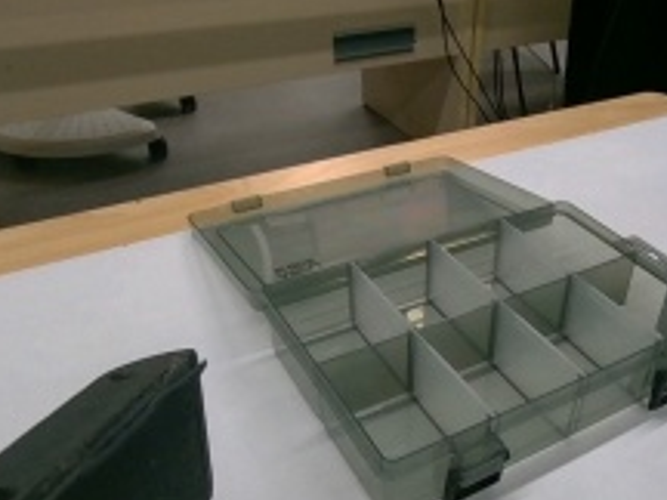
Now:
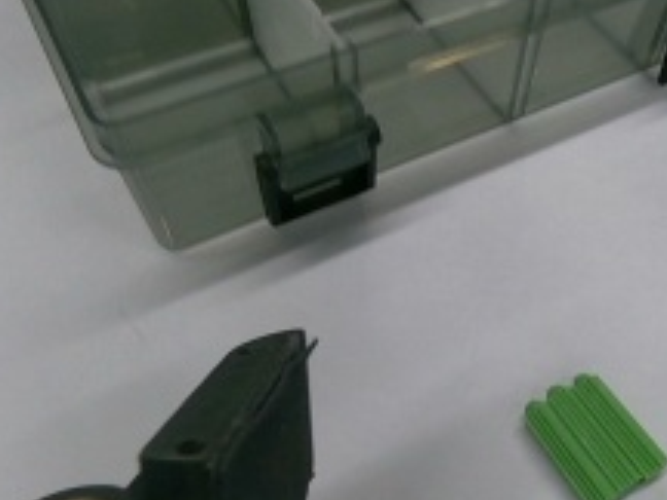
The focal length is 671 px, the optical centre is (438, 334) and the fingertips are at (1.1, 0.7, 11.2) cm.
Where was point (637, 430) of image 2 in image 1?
out of view
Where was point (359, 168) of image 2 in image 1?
[495, 472]
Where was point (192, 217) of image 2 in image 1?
out of view
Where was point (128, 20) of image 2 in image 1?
[354, 389]
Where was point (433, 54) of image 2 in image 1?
[536, 415]
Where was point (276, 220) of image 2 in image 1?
out of view
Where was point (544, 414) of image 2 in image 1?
out of view
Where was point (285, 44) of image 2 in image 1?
[444, 403]
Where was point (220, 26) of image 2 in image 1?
[393, 387]
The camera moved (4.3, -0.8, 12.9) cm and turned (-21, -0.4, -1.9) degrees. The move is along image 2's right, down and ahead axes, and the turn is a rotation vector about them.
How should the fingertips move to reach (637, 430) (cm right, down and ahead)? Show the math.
Match in image 1: out of view, so can't triangulate
Estimated depth ≈ 13.7 cm
Right of the camera = (x − centre x) × depth ÷ focal length = (637 − 438) × 13.7 ÷ 671 = 4.1 cm
Down from the camera = (y − centre y) × depth ÷ focal length = (430 − 334) × 13.7 ÷ 671 = 2.0 cm
Offset = (right, down, depth) − fingertips = (4.1, 2.0, 13.7) − (1.1, 0.7, 11.2) = (3.0, 1.3, 2.5) cm
If I closed now, would that point be between the fingertips? no
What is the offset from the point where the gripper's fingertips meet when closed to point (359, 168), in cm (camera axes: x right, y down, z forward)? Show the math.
Match in image 1: (495, 472)
Lens distortion: small
Without the rotation = (495, 472) rotated by (21, 0.4, 1.9) degrees = (499, 225)
Disparity in x = 499 − 359 = 140 px
Pixels from centre = 499 − 438 = 61 px
Depth = (focal length × move right − pixels from centre × move ahead) ÷ disparity = (671 × 4.3 − 61 × 12.9) ÷ 140 = (2885.3 − 786.9) ÷ 140 = 2098.4 ÷ 140 = 15.0 cm
Right of the camera = (x − centre x) × depth ÷ focal length = (359 − 438) × 15.0 ÷ 671 = -1.8 cm
Down from the camera = (y − centre y) × depth ÷ focal length = (168 − 334) × 15.0 ÷ 671 = -3.7 cm
Offset = (right, down, depth) − fingertips = (-1.8, -3.7, 15.0) − (1.1, 0.7, 11.2) = (-2.9, -4.4, 3.8) cm
If I closed now, would that point be between the fingertips? no
